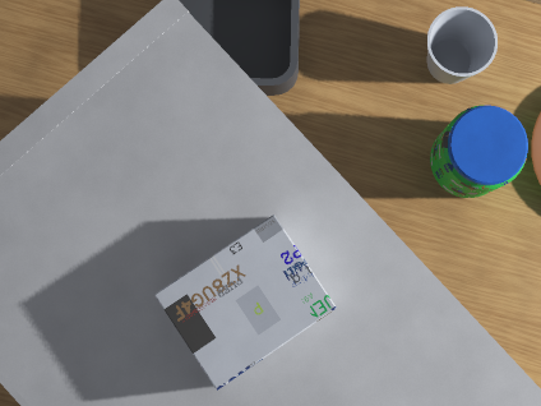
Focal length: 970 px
Q1. Distance of the box seen at [245, 301] from the lens? Use a full sentence.
A1. Looking through the camera, the box seen at [245, 301] is about 60.0 centimetres away.

Q2. From where this photo was taken, how far away is the jar seen at [479, 151]? Use a full sentence.
A2. The depth at the jar seen at [479, 151] is 95.5 centimetres.

Q3. Estimate how far from the lens point [269, 3] is. Use a full sentence.
A3. Point [269, 3] is at a depth of 111.2 centimetres.

Q4. Figure out whether point [276, 70] or point [97, 208] is nearer the camera. Use a full sentence.
A4. Looking at point [97, 208] and point [276, 70], what sits nearer the lens is point [97, 208].

Q5. How far back from the lens is the bin seen at [244, 4]? Use a full sentence.
A5. In camera coordinates, the bin seen at [244, 4] has a depth of 111.3 centimetres.

Q6. Estimate depth: the cup seen at [459, 45]. Use a full sentence.
A6. The cup seen at [459, 45] lies at roughly 109.8 centimetres from the camera.

